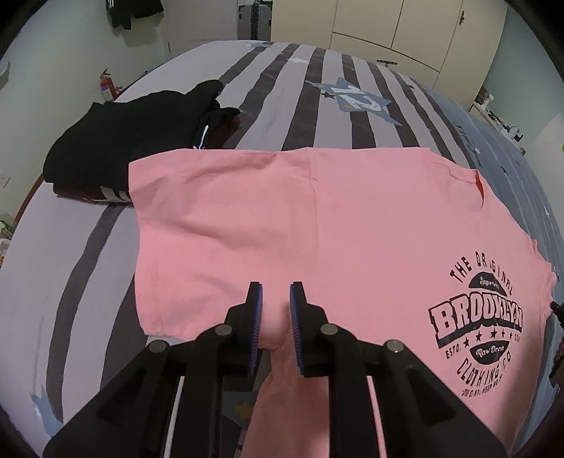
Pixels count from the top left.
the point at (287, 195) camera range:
7.8 in
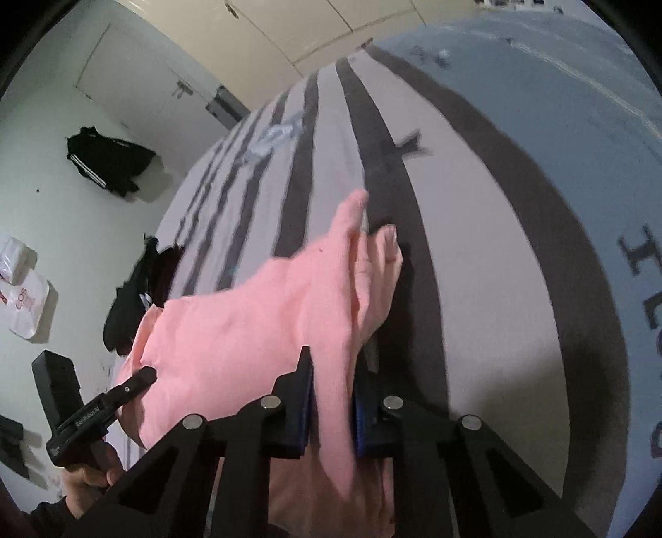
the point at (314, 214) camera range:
9.3 in
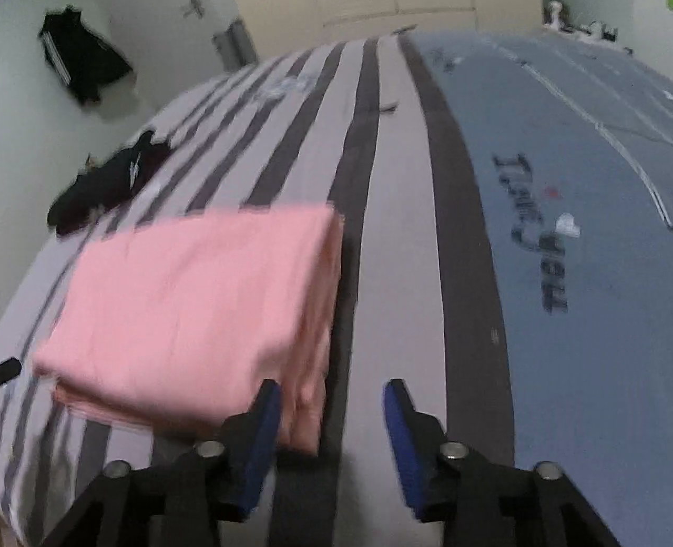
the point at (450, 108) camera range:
15.5 in
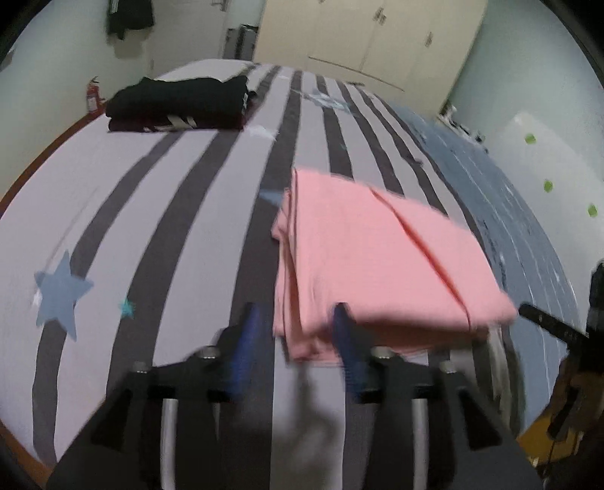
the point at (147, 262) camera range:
7.6 in
